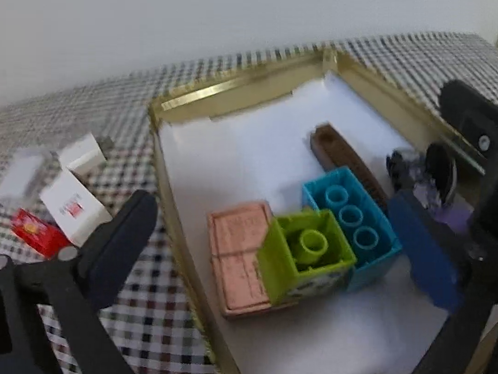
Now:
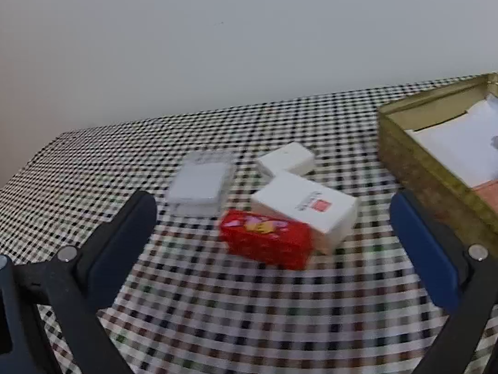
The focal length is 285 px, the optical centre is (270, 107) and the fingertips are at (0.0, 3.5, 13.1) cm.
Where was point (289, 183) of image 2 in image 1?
[65, 182]
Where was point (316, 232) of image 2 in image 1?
[64, 237]
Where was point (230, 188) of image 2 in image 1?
[43, 181]
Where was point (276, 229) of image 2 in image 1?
[38, 231]
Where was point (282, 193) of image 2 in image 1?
[57, 193]
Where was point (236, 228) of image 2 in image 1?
[18, 229]
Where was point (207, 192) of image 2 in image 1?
[18, 189]
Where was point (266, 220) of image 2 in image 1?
[35, 221]
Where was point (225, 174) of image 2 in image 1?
[39, 167]
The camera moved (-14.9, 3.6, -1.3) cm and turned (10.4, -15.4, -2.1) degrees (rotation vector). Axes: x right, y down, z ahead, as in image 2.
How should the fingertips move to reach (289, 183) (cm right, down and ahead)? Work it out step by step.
Same point in image 1: (65, 182)
Lens distortion: too large to triangulate
Estimated depth: about 24.5 cm
Right of the camera: about 1.7 cm
Down from the camera: about 6.7 cm
Offset = (right, down, depth) - fingertips = (1.7, 6.7, 24.5) - (0.0, 3.5, 13.1) = (1.7, 3.2, 11.4) cm
If I closed now, would that point be between the fingertips? no
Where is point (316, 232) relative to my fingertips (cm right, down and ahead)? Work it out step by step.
Same point in image 1: (64, 237)
Lens distortion: too large to triangulate
Estimated depth: about 19.0 cm
Right of the camera: about 3.4 cm
Down from the camera: about 9.0 cm
Offset = (right, down, depth) - fingertips = (3.4, 9.0, 19.0) - (0.0, 3.5, 13.1) = (3.4, 5.5, 5.9) cm
If I closed now, would that point be between the fingertips? no
